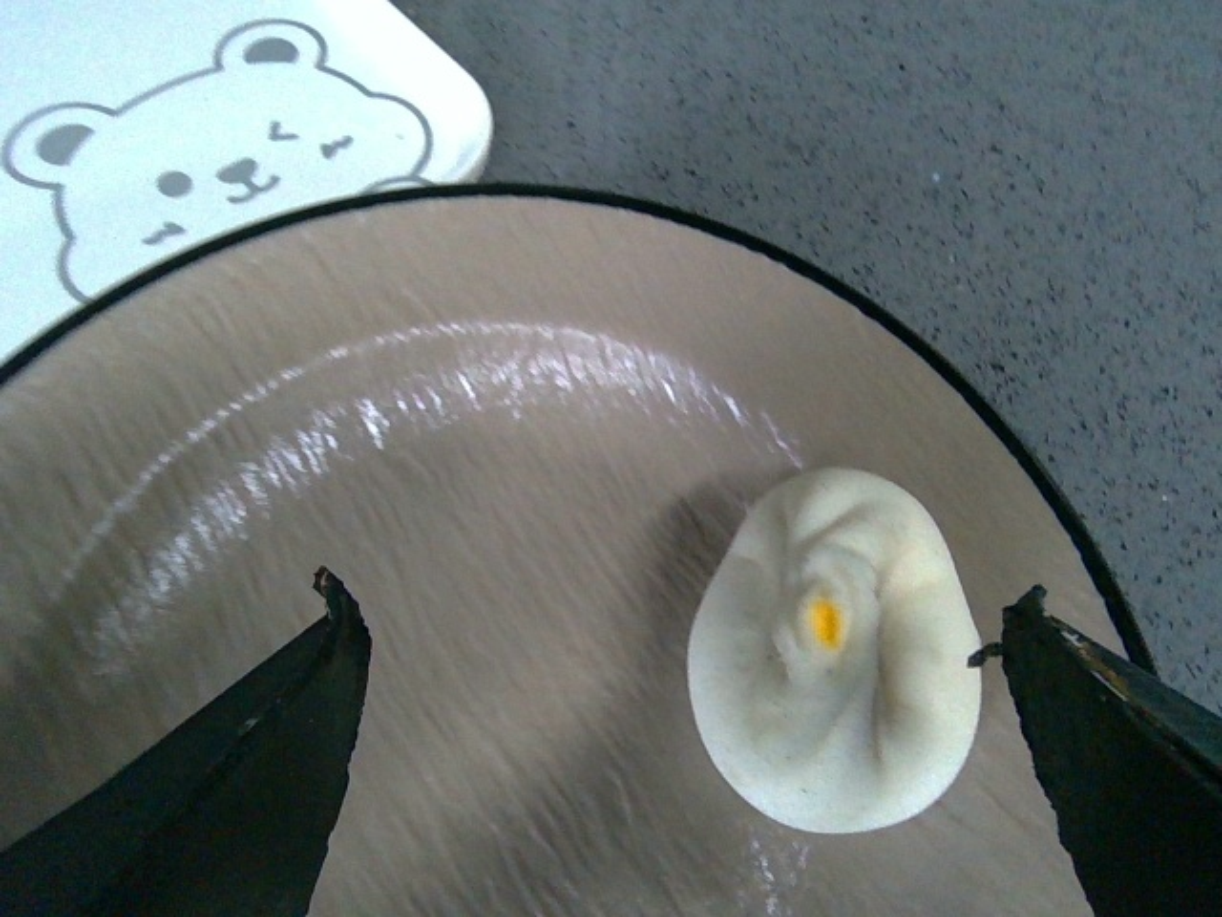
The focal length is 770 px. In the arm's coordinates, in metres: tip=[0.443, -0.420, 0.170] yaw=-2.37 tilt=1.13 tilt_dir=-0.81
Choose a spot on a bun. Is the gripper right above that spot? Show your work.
Bun: at (833, 650)
Going straight down, the gripper lands at: (645, 732)
Gap right in the picture ~ 0.028 m
Gap up in the picture ~ 0.005 m
Picture right, in the arm's axes = (cos(yaw), sin(yaw)) = (cos(-2.37), sin(-2.37)) = (-0.717, -0.697)
Picture up, in the arm's axes = (-sin(yaw), cos(yaw)) = (0.697, -0.717)
Move = gap right * picture right + gap up * picture up = 0.028 * (-0.717, -0.697) + 0.005 * (0.697, -0.717) = (-0.017, -0.023) m
Goal = tip + move = (0.443, -0.420) + (-0.017, -0.023) = (0.426, -0.443) m
Length of the move = sqrt((-0.017)**2 + (-0.023)**2) = 0.029 m
Lined up (within 0.02 m)? 0.029 >= 0.02, so no
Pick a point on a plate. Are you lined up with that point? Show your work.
Plate: at (478, 497)
Going straight down, the gripper lands at: (645, 732)
Gap right in the picture ~ -0.035 m
Gap up in the picture ~ 0.045 m
Picture right, in the arm's axes = (cos(yaw), sin(yaw)) = (cos(-2.37), sin(-2.37)) = (-0.717, -0.697)
Picture up, in the arm's axes = (-sin(yaw), cos(yaw)) = (0.697, -0.717)
Move = gap right * picture right + gap up * picture up = -0.035 * (-0.717, -0.697) + 0.045 * (0.697, -0.717) = (0.056, -0.008) m
Goal = tip + move = (0.443, -0.420) + (0.056, -0.008) = (0.499, -0.428) m
Length of the move = sqrt(0.056**2 + (-0.008)**2) = 0.057 m
Lined up (within 0.02 m)? 0.057 >= 0.02, so no
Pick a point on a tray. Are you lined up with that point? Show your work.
Tray: at (193, 172)
Going straight down, the gripper lands at: (645, 732)
Gap right in the picture ~ -0.134 m
Gap up in the picture ~ 0.162 m
Picture right, in the arm's axes = (cos(yaw), sin(yaw)) = (cos(-2.37), sin(-2.37)) = (-0.717, -0.697)
Picture up, in the arm's axes = (-sin(yaw), cos(yaw)) = (0.697, -0.717)
Move = gap right * picture right + gap up * picture up = -0.134 * (-0.717, -0.697) + 0.162 * (0.697, -0.717) = (0.209, -0.023) m
Goal = tip + move = (0.443, -0.420) + (0.209, -0.023) = (0.652, -0.443) m
Length of the move = sqrt(0.209**2 + (-0.023)**2) = 0.210 m
Lined up (within 0.02 m)? 0.210 >= 0.02, so no
